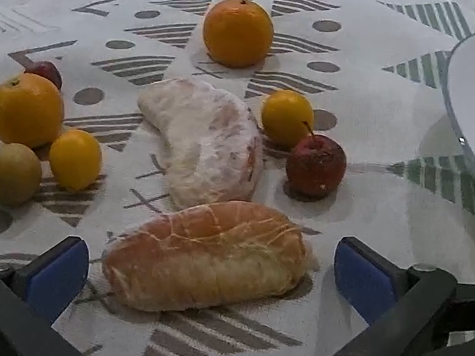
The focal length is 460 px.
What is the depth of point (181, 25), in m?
0.302
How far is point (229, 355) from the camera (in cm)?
13.2
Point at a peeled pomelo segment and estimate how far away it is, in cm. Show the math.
Pixel: (205, 255)
Edges: (103, 270), (305, 242)
Apparent span = √((305 - 103)² + (270 - 242)²) = 204 px
True span ≈ 7.1 cm
Distance from the camera = focal length × true span / apparent span = 460 × 7.1 / 204 = 16.0 cm
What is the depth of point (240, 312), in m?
0.145
